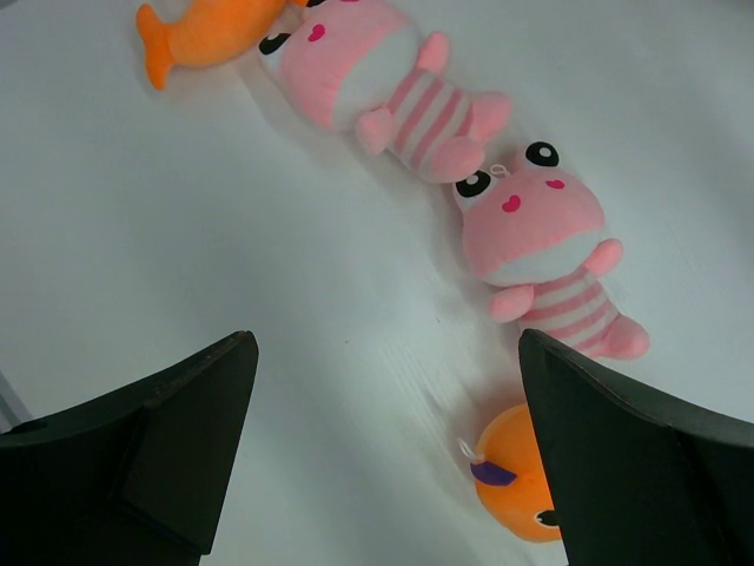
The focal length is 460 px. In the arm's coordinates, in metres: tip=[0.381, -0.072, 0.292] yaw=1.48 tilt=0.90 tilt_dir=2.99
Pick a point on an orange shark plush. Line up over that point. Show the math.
Orange shark plush: at (507, 468)
Going straight down, the gripper lands at: (368, 313)
Gap right in the picture ≈ 0.104 m
Gap up in the picture ≈ -0.118 m
Picture right, in the arm's axes = (cos(yaw), sin(yaw)) = (cos(1.48), sin(1.48)) = (0.091, 0.996)
Picture up, in the arm's axes = (-sin(yaw), cos(yaw)) = (-0.996, 0.091)
Move = gap right * picture right + gap up * picture up = 0.104 * (0.091, 0.996) + (-0.118) * (-0.996, 0.091) = (0.127, 0.093) m
New position = tip + move = (0.381, -0.072) + (0.127, 0.093) = (0.508, 0.021) m
Length of the move = sqrt(0.127^2 + 0.093^2) = 0.157 m
Already lined up (within 0.02 m)? 0.157 >= 0.02, so no
